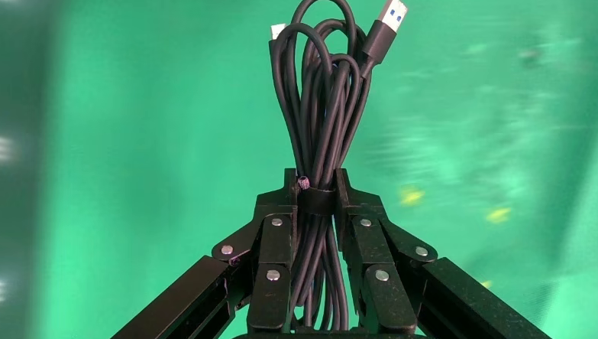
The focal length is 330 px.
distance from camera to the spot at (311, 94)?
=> The spot at (311, 94) is at a depth of 149 millimetres.
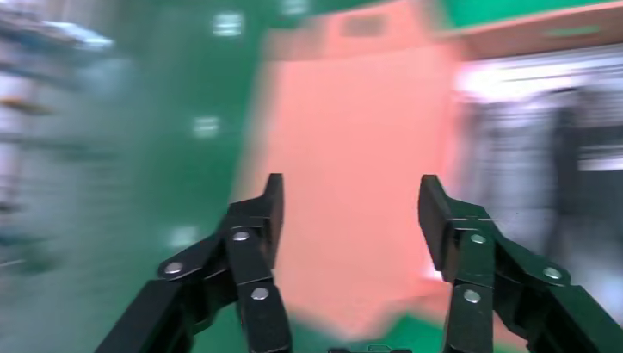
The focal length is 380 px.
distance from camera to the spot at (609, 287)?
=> The spot at (609, 287) is at a depth of 254 millimetres.
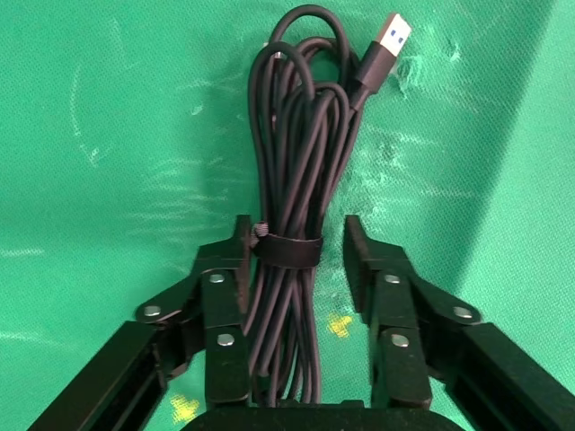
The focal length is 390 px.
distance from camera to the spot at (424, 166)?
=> The spot at (424, 166) is at a depth of 171 millimetres.
